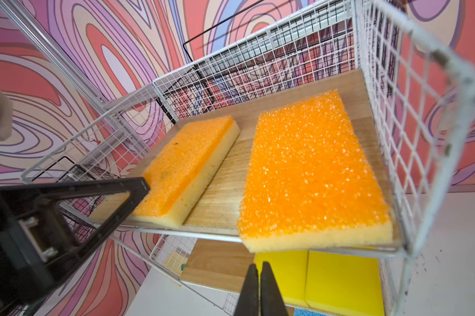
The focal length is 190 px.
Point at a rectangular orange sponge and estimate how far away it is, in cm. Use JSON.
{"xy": [312, 203], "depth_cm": 9.1}
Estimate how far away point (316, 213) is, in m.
0.09
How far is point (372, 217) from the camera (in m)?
0.08
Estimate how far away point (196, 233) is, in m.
0.14
